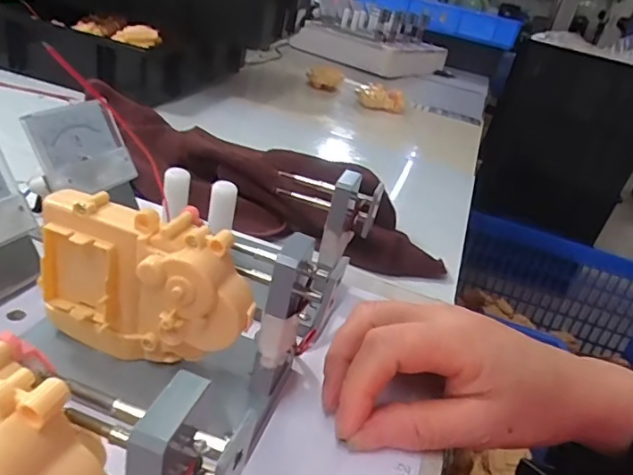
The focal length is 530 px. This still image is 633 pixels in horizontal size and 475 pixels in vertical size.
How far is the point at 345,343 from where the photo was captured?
0.256 metres

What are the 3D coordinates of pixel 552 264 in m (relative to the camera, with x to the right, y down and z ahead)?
(0.747, 0.086, 1.683)

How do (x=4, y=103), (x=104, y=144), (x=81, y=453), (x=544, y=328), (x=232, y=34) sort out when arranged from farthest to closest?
(x=544, y=328) → (x=232, y=34) → (x=4, y=103) → (x=104, y=144) → (x=81, y=453)

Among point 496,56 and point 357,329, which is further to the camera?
point 496,56

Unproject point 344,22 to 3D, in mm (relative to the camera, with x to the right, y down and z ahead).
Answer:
(81, -631, 1561)

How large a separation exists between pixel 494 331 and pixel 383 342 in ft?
0.195

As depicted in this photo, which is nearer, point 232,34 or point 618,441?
point 618,441

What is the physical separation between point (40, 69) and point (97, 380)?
2.431 feet

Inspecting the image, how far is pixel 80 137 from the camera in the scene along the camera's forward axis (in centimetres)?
33.9

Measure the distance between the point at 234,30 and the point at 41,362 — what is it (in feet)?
2.841

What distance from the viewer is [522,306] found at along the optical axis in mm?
1674

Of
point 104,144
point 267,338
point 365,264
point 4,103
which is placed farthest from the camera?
point 4,103

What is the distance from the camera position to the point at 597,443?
26.1 cm

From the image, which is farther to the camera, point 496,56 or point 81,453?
point 496,56

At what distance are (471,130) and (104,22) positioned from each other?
0.777m

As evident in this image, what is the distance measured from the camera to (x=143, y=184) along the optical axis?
0.577 metres

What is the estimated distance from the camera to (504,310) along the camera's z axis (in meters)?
1.666

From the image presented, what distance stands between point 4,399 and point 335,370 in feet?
0.499

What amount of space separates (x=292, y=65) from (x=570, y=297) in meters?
1.124

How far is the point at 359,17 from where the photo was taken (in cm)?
154.0

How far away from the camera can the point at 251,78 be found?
1.302 meters

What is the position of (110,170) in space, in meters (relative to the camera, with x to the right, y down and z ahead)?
(-0.135, -0.044, 0.349)

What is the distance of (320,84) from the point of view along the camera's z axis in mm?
1163
